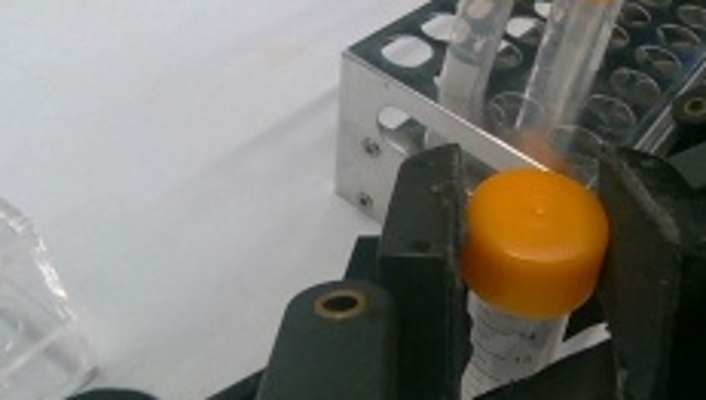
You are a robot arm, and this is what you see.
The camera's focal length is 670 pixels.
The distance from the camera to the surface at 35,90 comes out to 32.5 cm.
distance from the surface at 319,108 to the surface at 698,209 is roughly 26.0 cm
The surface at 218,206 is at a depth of 28.4 cm.
